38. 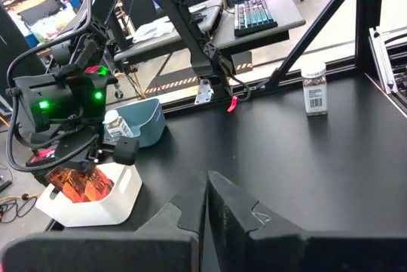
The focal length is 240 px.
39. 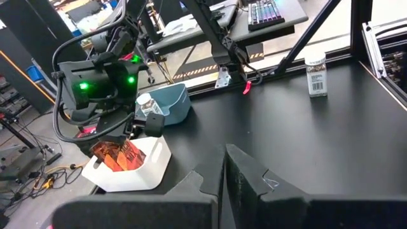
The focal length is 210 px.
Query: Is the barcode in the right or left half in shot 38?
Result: right
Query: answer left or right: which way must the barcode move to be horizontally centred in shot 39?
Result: left
